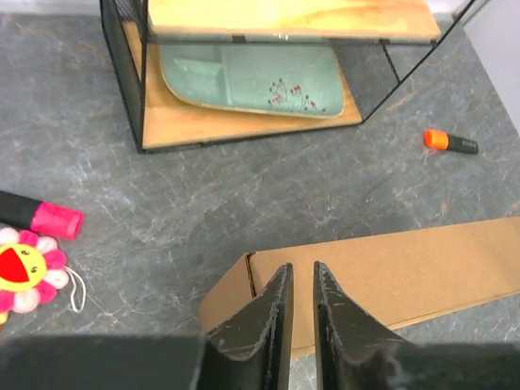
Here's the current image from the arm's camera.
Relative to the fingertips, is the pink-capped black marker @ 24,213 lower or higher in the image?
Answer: higher
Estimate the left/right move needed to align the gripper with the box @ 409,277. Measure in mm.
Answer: right: 68 mm
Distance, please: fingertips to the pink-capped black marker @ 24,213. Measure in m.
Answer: ~0.287 m
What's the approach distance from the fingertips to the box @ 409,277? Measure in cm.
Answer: ~4.7 cm
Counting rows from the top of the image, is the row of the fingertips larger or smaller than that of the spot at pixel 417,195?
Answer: larger
